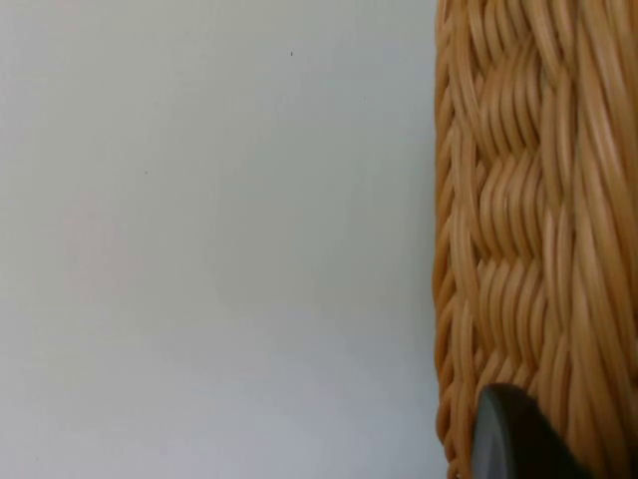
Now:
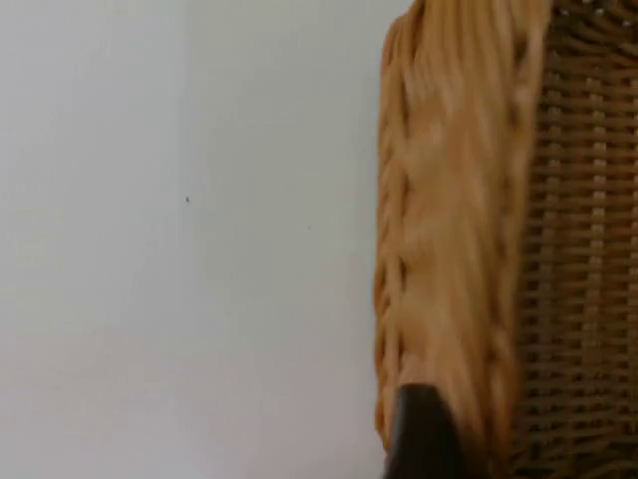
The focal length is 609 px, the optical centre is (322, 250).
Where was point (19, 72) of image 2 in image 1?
out of view
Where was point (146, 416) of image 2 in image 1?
[241, 198]
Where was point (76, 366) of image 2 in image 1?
[203, 150]
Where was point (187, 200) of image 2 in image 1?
[288, 56]
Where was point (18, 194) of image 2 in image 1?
[184, 22]
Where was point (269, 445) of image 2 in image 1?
[317, 241]
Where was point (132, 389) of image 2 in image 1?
[235, 176]
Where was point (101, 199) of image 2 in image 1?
[234, 40]
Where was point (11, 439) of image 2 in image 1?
[156, 187]
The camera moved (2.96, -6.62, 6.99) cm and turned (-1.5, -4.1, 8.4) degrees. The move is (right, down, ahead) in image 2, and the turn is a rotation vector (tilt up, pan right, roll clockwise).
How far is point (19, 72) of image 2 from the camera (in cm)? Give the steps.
Match in image 1: out of view, so can't triangulate
Estimated depth ≈ 15.1 cm
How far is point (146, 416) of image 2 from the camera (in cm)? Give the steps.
Match in image 1: (241, 198)
Lens distortion: small
Corrected for the turn = (241, 198) rotated by (1.5, 4.1, -8.4) degrees = (277, 192)
Shift in y = 192 - 416 = -224 px
Pixels from centre = 192 - 250 = -58 px
Depth = (focal length * move down - pixels from centre * move ahead) / shift = (609 * (-6.62) - (-58) * 6.99) / (-224) = (-4031.58 - (-405.42)) / (-224) = -3626.16 / (-224) = 16.2 cm
